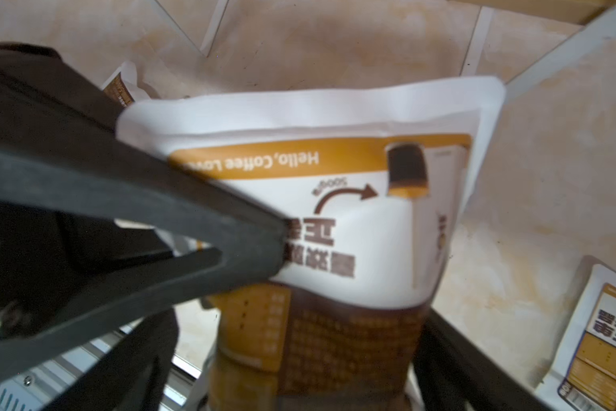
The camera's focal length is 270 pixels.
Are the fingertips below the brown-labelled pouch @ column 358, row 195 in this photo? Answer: Yes.
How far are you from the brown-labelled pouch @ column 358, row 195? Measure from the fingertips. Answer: Measured from the fingertips, the brown-labelled pouch @ column 358, row 195 is 2.2 in away.
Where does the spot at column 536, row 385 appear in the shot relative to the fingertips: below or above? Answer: The spot at column 536, row 385 appears below the fingertips in the shot.
